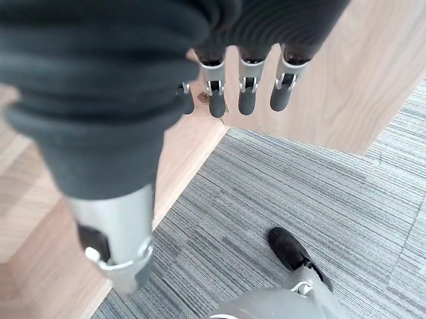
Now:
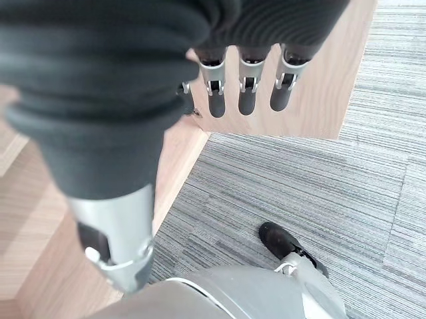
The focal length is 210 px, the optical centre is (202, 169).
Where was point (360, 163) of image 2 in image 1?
[379, 183]
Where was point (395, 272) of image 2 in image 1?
[398, 295]
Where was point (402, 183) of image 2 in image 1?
[418, 209]
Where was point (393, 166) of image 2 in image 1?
[411, 191]
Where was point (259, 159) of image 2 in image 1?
[276, 162]
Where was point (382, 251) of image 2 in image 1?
[388, 273]
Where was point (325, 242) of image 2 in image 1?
[334, 256]
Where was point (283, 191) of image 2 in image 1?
[297, 198]
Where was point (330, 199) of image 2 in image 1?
[344, 214]
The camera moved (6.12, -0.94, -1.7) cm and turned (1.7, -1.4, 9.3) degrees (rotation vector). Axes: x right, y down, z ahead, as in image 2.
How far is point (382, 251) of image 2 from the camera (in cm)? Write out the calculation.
Match in image 1: (388, 273)
Lens distortion: small
Corrected for the turn = (388, 273) rotated by (-1.7, 1.4, -9.3) degrees = (416, 250)
Parallax in x = 416 - 382 = 34 px
Pixels from centre = 416 - 202 = 214 px
Depth = (focal length * move right - pixels from centre * move ahead) / parallax = (210 * 6.12 - 214 * (-1.7)) / 34 = (1285.2 - (-363.8)) / 34 = 1649 / 34 = 48.5 cm
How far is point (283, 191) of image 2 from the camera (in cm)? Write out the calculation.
Match in image 1: (297, 198)
Lens distortion: small
Corrected for the turn = (297, 198) rotated by (-1.7, 1.4, -9.3) degrees = (308, 188)
Parallax in x = 308 - 283 = 25 px
Pixels from centre = 308 - 202 = 106 px
Depth = (focal length * move right - pixels from centre * move ahead) / parallax = (210 * 6.12 - 106 * (-1.7)) / 25 = (1285.2 - (-180.2)) / 25 = 1465.4 / 25 = 58.6 cm
